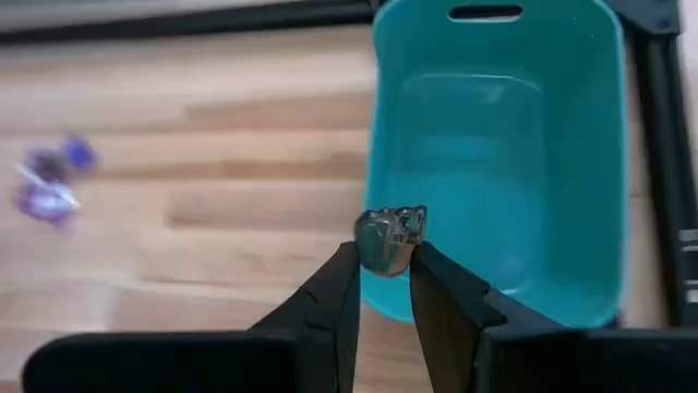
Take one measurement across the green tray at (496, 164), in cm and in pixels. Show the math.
Actual size ~ 14.7 cm
Edges: (368, 163), (626, 163)
Apparent size = 626 - 368 = 258 px
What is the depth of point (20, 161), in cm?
35.2
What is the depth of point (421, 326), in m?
0.091
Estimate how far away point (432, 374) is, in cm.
8.4
